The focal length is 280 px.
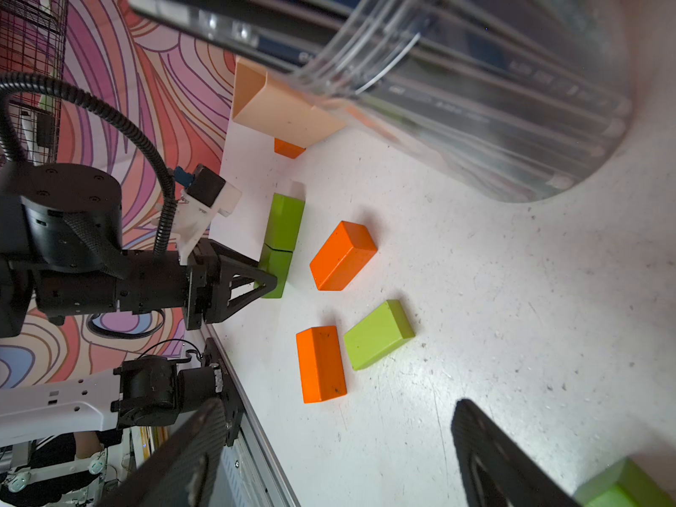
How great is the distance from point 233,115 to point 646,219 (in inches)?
12.99

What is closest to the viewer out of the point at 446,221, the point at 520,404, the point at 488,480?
the point at 488,480

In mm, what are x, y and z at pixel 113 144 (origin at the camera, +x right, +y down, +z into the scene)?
(-447, -202, 569)

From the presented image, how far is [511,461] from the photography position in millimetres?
66

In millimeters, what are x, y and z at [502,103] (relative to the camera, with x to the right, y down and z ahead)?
(55, -46, 93)

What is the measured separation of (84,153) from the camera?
1.804 ft

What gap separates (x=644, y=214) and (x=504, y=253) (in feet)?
0.198

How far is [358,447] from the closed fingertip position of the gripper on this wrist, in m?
0.186

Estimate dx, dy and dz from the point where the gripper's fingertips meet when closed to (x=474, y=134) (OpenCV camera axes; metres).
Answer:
(0.048, -0.091, 0.007)

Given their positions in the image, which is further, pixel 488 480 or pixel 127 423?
pixel 127 423

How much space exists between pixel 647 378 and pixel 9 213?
368 mm

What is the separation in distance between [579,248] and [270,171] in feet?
1.272

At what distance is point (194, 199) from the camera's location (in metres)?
0.280

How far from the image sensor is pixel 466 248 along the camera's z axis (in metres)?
0.188

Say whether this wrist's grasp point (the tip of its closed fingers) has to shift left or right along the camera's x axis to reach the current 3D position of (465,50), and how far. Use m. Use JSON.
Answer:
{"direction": "right", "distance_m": 0.032}

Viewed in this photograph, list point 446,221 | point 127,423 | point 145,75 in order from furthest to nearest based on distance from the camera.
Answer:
point 145,75, point 127,423, point 446,221

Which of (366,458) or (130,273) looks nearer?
(366,458)

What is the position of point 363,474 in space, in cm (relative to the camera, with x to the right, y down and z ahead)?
(2.2, 17.3, 23.9)

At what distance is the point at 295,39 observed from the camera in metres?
0.065

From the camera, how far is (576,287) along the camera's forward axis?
14.2 centimetres

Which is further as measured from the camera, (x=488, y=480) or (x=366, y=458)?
(x=366, y=458)

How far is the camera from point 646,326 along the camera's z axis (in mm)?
122

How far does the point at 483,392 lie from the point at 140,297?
29.5cm

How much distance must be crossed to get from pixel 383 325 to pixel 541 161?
14.1cm

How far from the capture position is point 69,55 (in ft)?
1.646

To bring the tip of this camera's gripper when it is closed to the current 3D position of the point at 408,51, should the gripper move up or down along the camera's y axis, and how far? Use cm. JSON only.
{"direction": "up", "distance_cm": 9.7}

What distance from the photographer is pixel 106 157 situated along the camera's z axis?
1.867 feet
